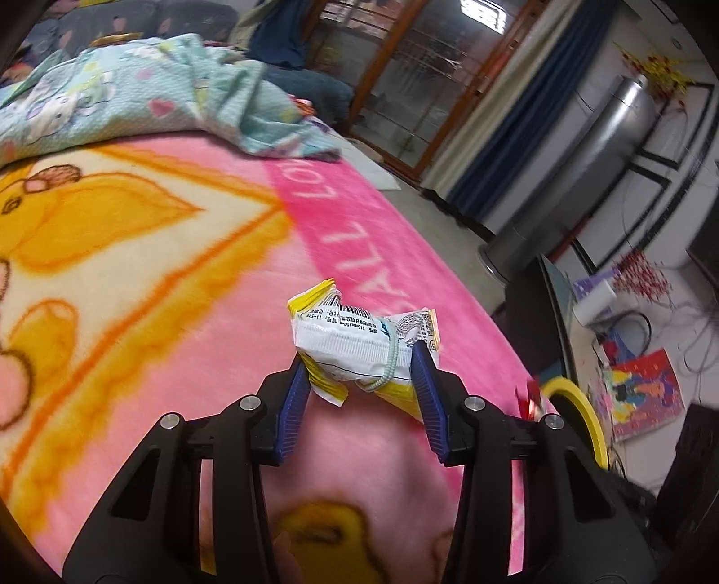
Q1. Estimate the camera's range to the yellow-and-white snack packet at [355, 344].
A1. 10.4 centimetres

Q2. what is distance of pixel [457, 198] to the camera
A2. 189.3 centimetres

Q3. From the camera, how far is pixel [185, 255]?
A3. 15.3 centimetres

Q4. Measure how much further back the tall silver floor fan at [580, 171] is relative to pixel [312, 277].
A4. 98.6 centimetres

